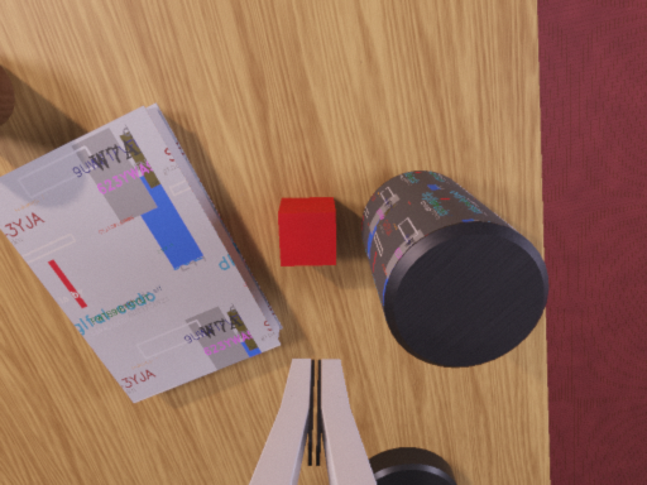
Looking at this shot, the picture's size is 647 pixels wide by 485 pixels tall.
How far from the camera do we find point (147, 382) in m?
0.314

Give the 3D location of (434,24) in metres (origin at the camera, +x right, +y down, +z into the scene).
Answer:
(0.063, -0.125, 0.254)

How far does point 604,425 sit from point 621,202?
787 mm

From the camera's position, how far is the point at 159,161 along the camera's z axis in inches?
10.13

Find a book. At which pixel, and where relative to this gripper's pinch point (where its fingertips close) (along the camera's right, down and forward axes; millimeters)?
(137,255), offset (-115, -37, 123)

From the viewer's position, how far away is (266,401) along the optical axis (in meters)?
0.349

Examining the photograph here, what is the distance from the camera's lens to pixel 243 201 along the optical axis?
0.290 metres

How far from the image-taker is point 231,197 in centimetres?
28.9

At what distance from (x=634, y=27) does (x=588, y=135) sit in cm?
25.8

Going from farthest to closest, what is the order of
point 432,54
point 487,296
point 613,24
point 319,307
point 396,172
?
point 613,24 > point 319,307 > point 396,172 > point 432,54 > point 487,296

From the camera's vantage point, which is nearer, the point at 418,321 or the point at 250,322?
the point at 418,321

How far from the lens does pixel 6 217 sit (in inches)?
10.54

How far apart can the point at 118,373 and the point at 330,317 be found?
0.154 m

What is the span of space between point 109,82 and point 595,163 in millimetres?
1238

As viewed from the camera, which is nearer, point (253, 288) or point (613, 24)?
point (253, 288)

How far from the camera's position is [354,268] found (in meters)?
0.309

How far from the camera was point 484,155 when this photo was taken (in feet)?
0.926

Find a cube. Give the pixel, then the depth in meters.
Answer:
(307, 231), 0.262 meters

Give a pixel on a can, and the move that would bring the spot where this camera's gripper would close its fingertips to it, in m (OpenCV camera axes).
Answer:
(450, 272), offset (0.057, -0.032, 0.033)

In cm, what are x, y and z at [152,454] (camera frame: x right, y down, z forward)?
(-14.1, 17.5, 36.6)
